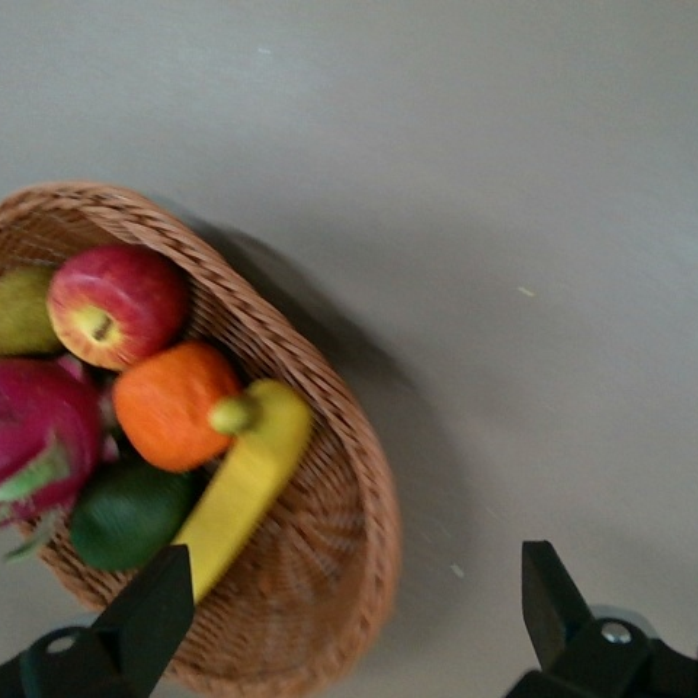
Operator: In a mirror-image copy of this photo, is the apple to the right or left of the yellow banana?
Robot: Right
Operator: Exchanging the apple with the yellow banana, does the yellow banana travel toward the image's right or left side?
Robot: Left
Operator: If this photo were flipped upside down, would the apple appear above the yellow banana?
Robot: No
